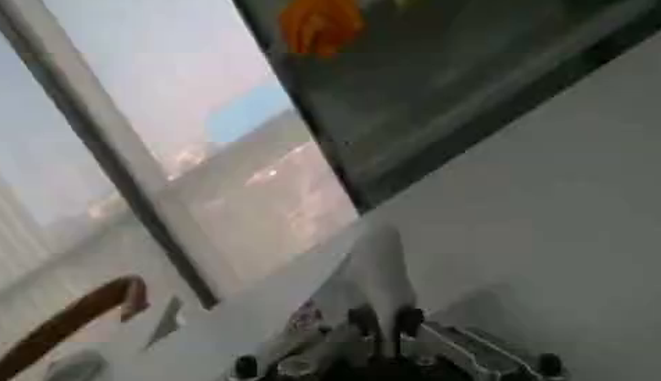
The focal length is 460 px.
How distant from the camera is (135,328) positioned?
745 millimetres

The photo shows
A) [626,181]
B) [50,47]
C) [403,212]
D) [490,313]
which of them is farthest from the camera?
[50,47]

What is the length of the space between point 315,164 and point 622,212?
1.42 m

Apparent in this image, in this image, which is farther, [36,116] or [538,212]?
[36,116]

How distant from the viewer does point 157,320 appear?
0.71 meters

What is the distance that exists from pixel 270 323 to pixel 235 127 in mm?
1287

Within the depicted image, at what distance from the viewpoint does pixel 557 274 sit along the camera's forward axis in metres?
0.28

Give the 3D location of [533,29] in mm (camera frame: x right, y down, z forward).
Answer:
(665, -524, 1470)

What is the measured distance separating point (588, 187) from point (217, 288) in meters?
1.64

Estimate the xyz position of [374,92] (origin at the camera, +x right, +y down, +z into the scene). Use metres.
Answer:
(0.143, -0.314, 1.479)

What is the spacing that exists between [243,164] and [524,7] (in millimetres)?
1093

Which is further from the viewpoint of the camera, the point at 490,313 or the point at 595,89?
the point at 595,89

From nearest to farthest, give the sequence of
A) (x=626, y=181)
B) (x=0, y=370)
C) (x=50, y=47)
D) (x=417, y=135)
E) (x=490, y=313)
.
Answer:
(x=490, y=313) < (x=626, y=181) < (x=417, y=135) < (x=0, y=370) < (x=50, y=47)

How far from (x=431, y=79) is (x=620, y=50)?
580 millimetres

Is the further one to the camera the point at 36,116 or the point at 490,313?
the point at 36,116

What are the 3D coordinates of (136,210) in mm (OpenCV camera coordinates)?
(-712, 75, 1727)

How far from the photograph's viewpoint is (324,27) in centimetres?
105.7

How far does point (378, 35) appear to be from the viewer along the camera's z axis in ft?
4.75

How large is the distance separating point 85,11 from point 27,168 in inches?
23.55

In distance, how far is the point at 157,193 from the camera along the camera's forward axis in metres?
1.73

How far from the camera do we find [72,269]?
1.78 m

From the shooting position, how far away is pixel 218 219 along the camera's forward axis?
1754 mm

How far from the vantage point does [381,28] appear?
1.44 meters
